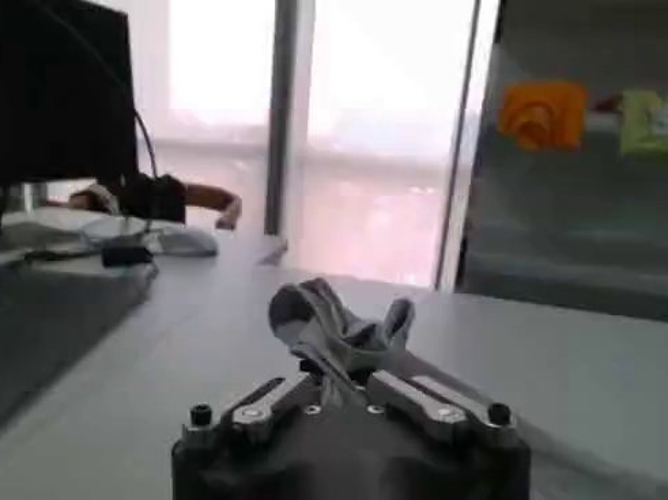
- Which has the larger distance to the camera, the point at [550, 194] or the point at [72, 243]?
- The point at [550, 194].
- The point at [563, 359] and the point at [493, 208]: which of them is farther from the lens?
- The point at [493, 208].
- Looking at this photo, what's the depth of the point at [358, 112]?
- 1.73 m.
